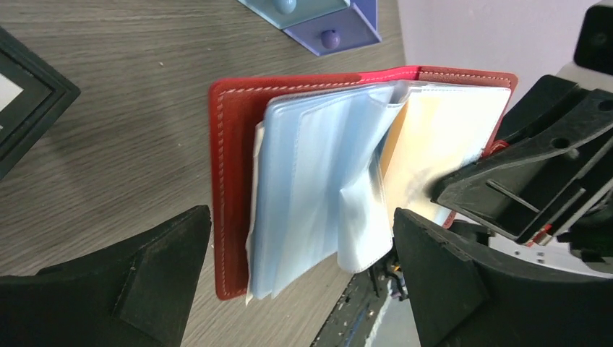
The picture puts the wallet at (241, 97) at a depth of 10 cm.
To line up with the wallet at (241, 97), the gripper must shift left.
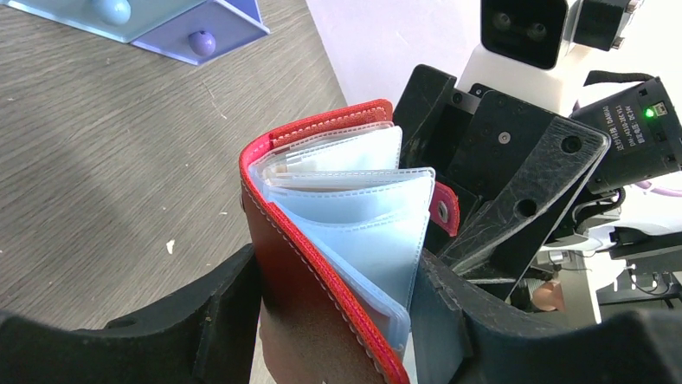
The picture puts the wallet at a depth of 11 cm.
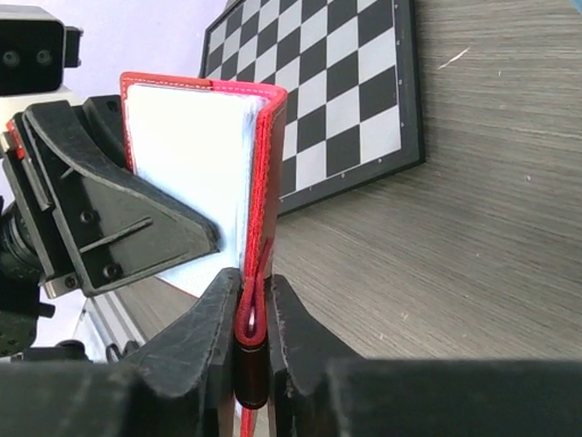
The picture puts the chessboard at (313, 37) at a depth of 46 cm.
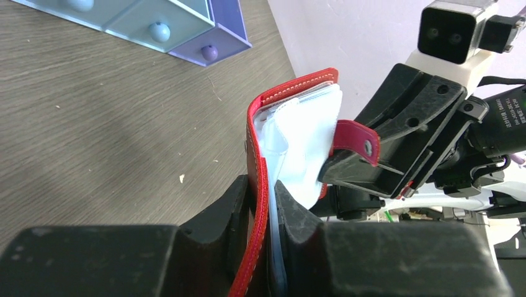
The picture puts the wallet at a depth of 15 cm.
